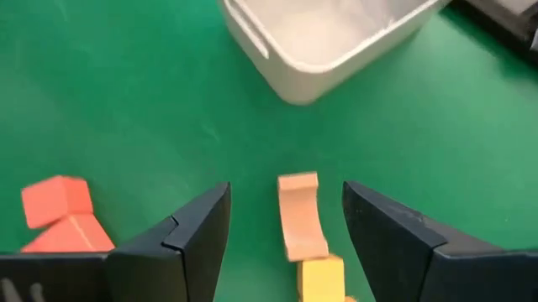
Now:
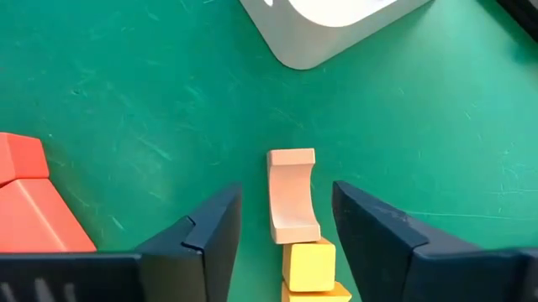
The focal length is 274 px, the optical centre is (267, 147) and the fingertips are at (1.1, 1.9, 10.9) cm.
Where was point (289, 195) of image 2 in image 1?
[298, 216]
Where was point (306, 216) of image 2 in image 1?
[314, 235]
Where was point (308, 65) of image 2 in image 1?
[306, 102]
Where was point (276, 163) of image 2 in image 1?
[284, 187]
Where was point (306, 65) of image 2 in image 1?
[304, 101]
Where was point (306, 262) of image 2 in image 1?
[317, 277]
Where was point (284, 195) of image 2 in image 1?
[294, 217]
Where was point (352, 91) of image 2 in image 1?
[349, 120]
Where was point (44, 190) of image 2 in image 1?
[90, 224]
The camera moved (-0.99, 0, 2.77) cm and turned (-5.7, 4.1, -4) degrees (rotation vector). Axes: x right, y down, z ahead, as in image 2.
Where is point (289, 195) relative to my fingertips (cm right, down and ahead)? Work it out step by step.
Match in image 1: (298, 216)
Lens distortion: small
Corrected for the turn = (298, 216) rotated by (5.7, -4.1, 4) degrees = (274, 189)
Parallax in x = 274 - 289 = -15 px
Pixels from centre = 274 - 267 = 7 px
Depth = (focal length × move right - pixels from centre × move ahead) / parallax = (274 × (-0.99) - 7 × 2.77) / (-15) = (-271.26 - 19.39) / (-15) = -290.65 / (-15) = 19.4 cm
Right of the camera = (x - centre x) × depth / focal length = (289 - 267) × 19.4 / 274 = 1.6 cm
Down from the camera = (y - centre y) × depth / focal length = (195 - 147) × 19.4 / 274 = 3.4 cm
Offset = (right, down, depth) - fingertips = (1.6, 3.4, 19.4) - (1.1, 1.9, 10.9) = (0.5, 1.5, 8.5) cm
Between the fingers? no
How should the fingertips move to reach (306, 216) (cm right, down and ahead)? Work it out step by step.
Match in image 1: (314, 235)
Lens distortion: small
Corrected for the turn = (314, 235) rotated by (5.7, -4.1, 4) degrees = (288, 207)
Parallax in x = 288 - 306 = -18 px
Pixels from centre = 288 - 267 = 21 px
Depth = (focal length × move right - pixels from centre × move ahead) / parallax = (274 × (-0.99) - 21 × 2.77) / (-18) = (-271.26 - 58.17) / (-18) = -329.43 / (-18) = 18.3 cm
Right of the camera = (x - centre x) × depth / focal length = (306 - 267) × 18.3 / 274 = 2.6 cm
Down from the camera = (y - centre y) × depth / focal length = (216 - 147) × 18.3 / 274 = 4.6 cm
Offset = (right, down, depth) - fingertips = (2.6, 4.6, 18.3) - (1.1, 1.9, 10.9) = (1.5, 2.7, 7.4) cm
Between the fingers? no
